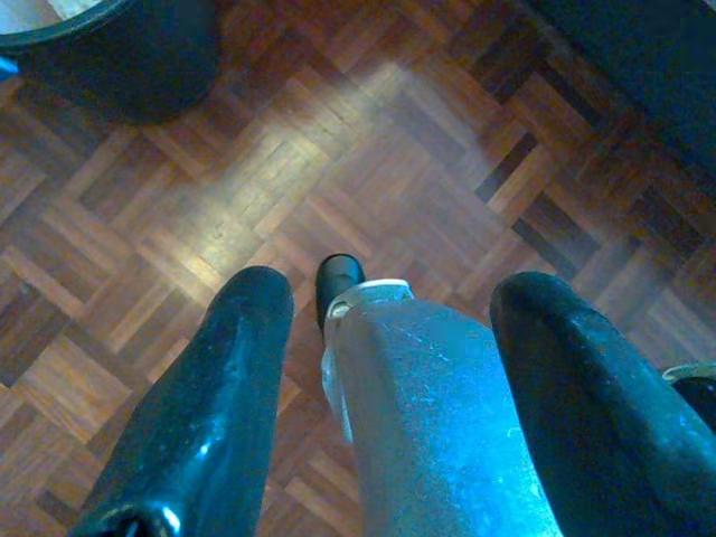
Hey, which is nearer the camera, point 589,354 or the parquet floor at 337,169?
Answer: Point 589,354.
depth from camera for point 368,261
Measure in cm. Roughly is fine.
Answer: 64 cm.
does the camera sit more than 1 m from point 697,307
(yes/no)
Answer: No.
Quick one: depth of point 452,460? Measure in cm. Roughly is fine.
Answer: 11 cm.
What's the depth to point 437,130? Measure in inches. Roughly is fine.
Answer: 25 in.
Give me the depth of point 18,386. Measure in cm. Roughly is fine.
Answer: 60 cm.
